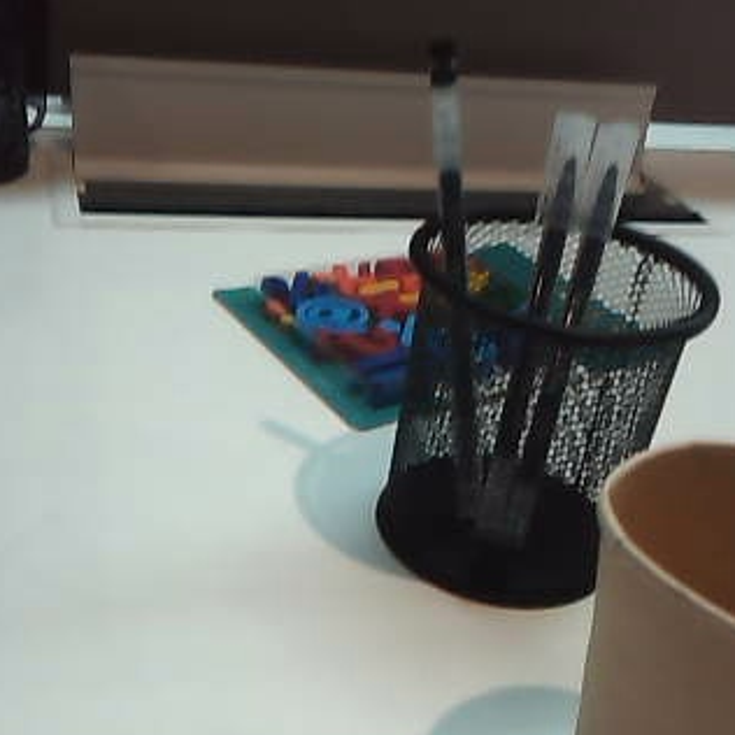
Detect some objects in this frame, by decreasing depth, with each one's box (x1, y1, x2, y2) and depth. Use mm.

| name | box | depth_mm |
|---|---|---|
| colorful puzzle card | [214, 244, 530, 430] | 453 |
| black pen | [477, 112, 595, 544] | 337 |
| black pen | [523, 123, 640, 477] | 335 |
| black pen | [430, 40, 477, 519] | 307 |
| black mesh pen holder | [377, 219, 719, 607] | 303 |

